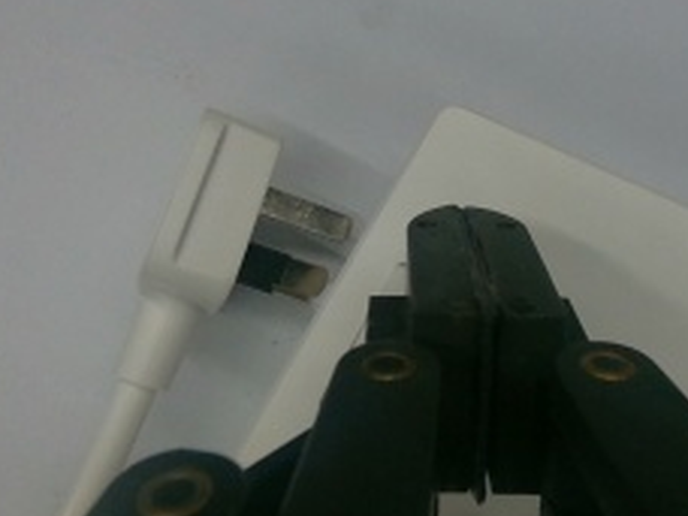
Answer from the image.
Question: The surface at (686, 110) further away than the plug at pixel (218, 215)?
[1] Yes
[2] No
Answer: [1]

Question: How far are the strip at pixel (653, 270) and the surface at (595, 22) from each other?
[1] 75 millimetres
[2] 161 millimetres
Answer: [1]

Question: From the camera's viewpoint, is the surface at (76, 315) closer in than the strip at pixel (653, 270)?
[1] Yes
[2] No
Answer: [2]

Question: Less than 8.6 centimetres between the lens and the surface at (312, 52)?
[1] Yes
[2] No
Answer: [2]

